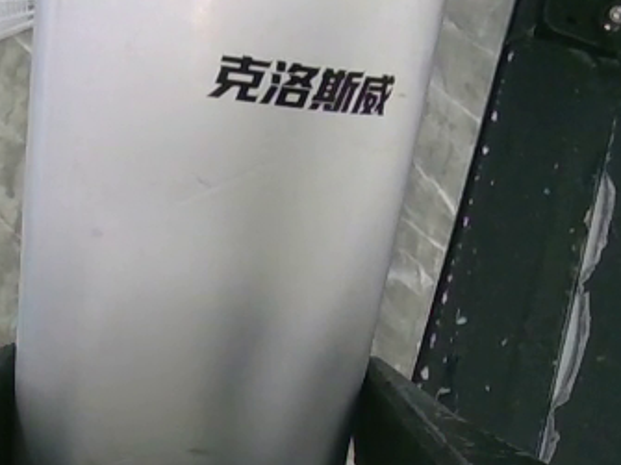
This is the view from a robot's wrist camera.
Query: How much distance lies between the point at (23, 377) and the point at (362, 299), point to point in cm?
Result: 5.7 cm
Query: Is the point at (610, 352) further away from the camera than the point at (23, 377)?
Result: Yes
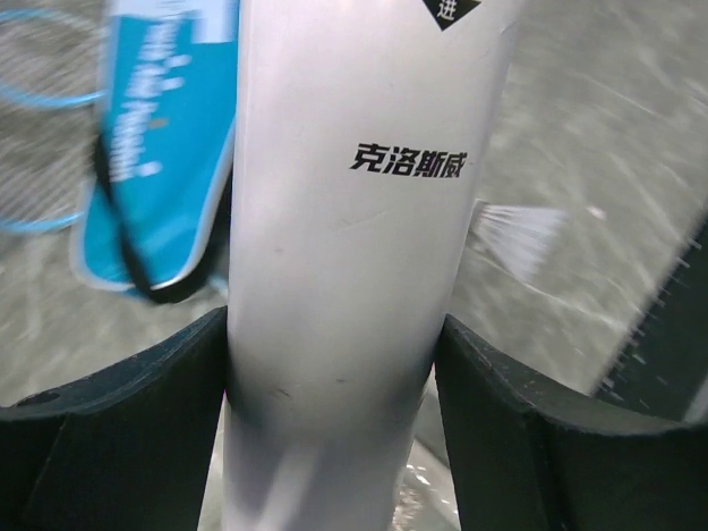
Query: How much distance lies between the point at (30, 65) and the point at (359, 320), point to point in cm?
Result: 45.8 cm
Query: Is the point at (441, 521) further away from the camera than the point at (359, 320)?
Result: Yes
